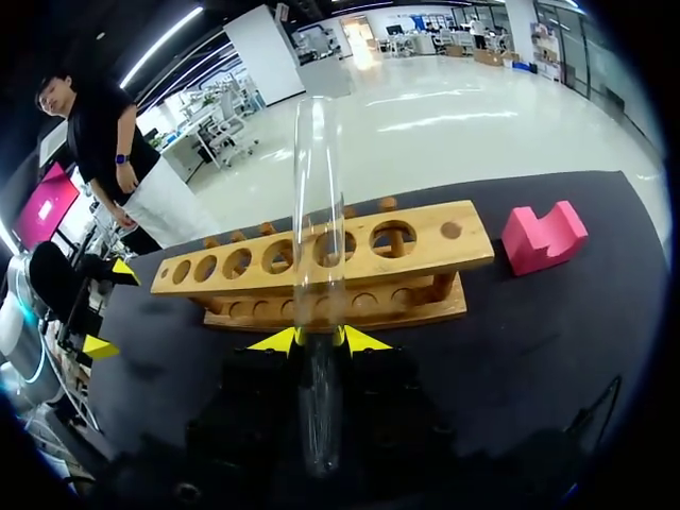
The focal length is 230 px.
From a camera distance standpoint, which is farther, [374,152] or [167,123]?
[167,123]

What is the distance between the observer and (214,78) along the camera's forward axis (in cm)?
394.6

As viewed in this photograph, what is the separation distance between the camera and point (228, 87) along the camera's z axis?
357.3 centimetres

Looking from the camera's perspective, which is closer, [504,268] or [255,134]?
[504,268]

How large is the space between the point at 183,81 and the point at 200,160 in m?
3.38

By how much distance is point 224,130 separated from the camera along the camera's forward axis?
2.56 meters

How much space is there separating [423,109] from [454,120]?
0.45 meters

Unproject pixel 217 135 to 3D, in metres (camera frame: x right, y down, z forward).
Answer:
(-1.517, -1.562, 2.588)

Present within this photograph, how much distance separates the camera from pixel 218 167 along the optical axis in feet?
9.17

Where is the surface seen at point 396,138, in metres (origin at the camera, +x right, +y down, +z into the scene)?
(0.652, -1.006, 1.833)

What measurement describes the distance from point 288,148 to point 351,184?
3.776ft

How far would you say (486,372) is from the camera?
10.7 centimetres

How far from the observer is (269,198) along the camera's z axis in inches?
71.98

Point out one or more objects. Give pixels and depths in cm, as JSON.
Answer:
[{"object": "test tube", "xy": [319, 191], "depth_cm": 10.1}, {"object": "wooden rack", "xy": [446, 239], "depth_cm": 9.0}]

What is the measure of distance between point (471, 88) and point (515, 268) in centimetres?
366.3

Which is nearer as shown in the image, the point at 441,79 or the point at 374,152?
the point at 374,152

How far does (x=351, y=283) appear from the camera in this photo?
0.325ft

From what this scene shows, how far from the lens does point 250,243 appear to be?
132mm
